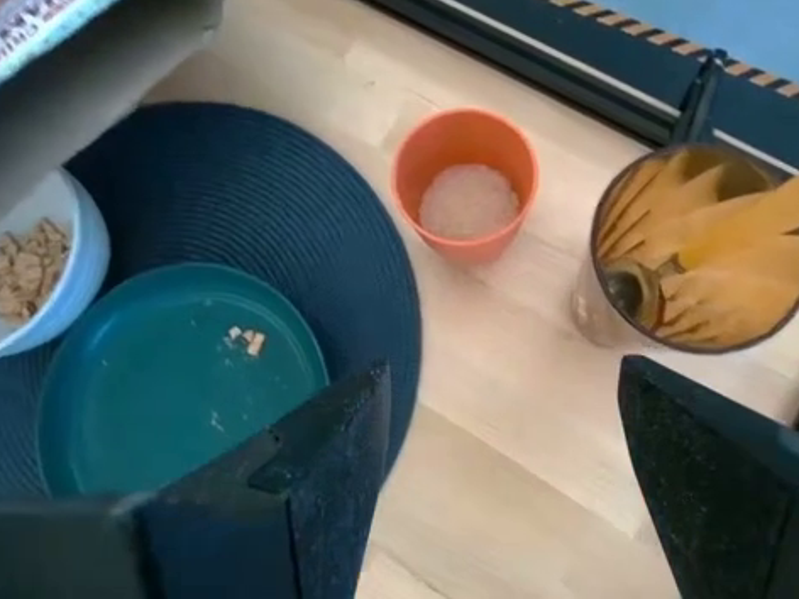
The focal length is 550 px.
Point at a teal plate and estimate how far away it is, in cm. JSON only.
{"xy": [159, 393], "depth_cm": 38.6}
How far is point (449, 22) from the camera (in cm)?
42.3
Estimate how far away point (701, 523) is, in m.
0.079
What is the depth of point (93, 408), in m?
0.383
